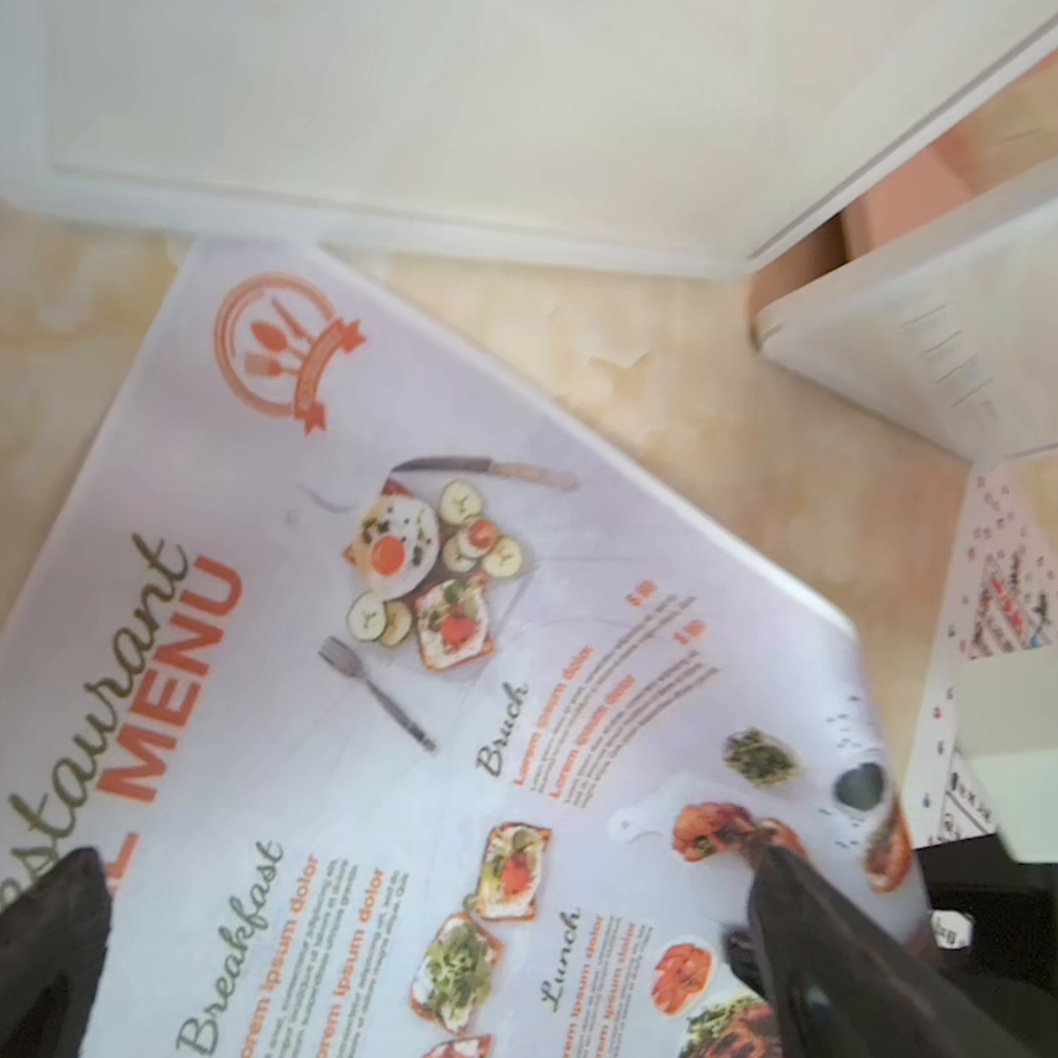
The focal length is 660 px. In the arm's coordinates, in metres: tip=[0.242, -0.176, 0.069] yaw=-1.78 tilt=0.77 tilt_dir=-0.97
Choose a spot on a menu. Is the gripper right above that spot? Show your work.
Menu: pixel (421, 710)
Where the gripper would land: (287, 769)
Error right in the image ~ 0.033 m
Error up in the image ~ 0.008 m
Image right, in the arm's axes = (cos(yaw), sin(yaw)) = (cos(-1.78), sin(-1.78)) = (-0.208, -0.978)
Image up, in the arm's axes = (-sin(yaw), cos(yaw)) = (0.978, -0.208)
Move = error right * image right + error up * image up = 0.033 * (-0.208, -0.978) + 0.008 * (0.978, -0.208) = (0.001, -0.034) m
New position = tip + move = (0.242, -0.176) + (0.001, -0.034) = (0.243, -0.210) m
Length of the move = sqrt(0.001**2 + (-0.034)**2) = 0.034 m
Lined up (within 0.02 m)? 0.034 >= 0.02, so no
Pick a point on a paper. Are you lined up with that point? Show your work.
Paper: pixel (1009, 600)
Where the gripper would land: (287, 769)
Error right in the image ~ 0.424 m
Error up in the image ~ 0.014 m
Image right, in the arm's axes = (cos(yaw), sin(yaw)) = (cos(-1.78), sin(-1.78)) = (-0.208, -0.978)
Image up, in the arm's axes = (-sin(yaw), cos(yaw)) = (0.978, -0.208)
Move = error right * image right + error up * image up = 0.424 * (-0.208, -0.978) + 0.014 * (0.978, -0.208) = (-0.074, -0.418) m
New position = tip + move = (0.242, -0.176) + (-0.074, -0.418) = (0.168, -0.594) m
Length of the move = sqrt((-0.074)**2 + (-0.418)**2) = 0.424 m
Lined up (within 0.02 m)? 0.424 >= 0.02, so no
